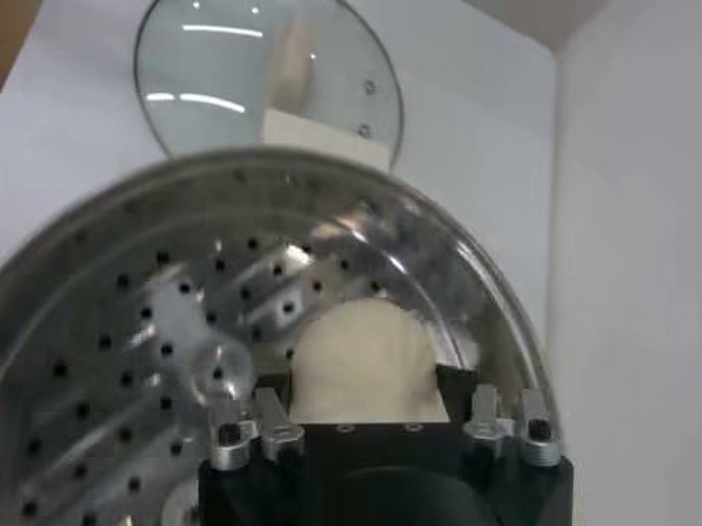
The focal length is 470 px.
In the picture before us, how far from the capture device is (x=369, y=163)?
28.2cm

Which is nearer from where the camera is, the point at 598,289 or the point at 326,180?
the point at 326,180

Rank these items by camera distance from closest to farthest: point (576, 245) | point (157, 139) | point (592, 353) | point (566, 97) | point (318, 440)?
point (318, 440) → point (157, 139) → point (592, 353) → point (576, 245) → point (566, 97)

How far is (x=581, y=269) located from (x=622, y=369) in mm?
128

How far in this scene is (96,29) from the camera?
0.45 meters

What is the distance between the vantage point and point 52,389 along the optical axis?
23.6 cm

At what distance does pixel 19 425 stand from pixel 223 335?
108mm

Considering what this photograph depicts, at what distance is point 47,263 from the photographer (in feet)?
0.67

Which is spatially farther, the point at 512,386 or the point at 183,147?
the point at 183,147

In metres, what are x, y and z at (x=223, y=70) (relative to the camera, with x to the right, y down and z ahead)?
(-0.130, -0.196, 0.481)

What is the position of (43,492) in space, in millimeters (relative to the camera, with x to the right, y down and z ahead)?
(-149, 111, 223)

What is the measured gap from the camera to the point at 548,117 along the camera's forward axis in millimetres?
649

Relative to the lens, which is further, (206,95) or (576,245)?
(576,245)

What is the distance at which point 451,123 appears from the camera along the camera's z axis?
576 mm

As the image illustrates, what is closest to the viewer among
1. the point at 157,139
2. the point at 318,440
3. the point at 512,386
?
the point at 318,440

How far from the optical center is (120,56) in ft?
1.47

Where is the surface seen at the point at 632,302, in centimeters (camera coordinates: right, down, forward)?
(29.0, 4.1, 48.3)

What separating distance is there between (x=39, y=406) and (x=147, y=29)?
1.273ft

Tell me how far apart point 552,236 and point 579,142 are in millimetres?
129

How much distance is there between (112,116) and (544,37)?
63.5 cm

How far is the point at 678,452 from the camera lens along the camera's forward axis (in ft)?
1.33

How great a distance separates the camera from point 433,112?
22.43 inches

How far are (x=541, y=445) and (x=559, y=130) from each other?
0.60 metres
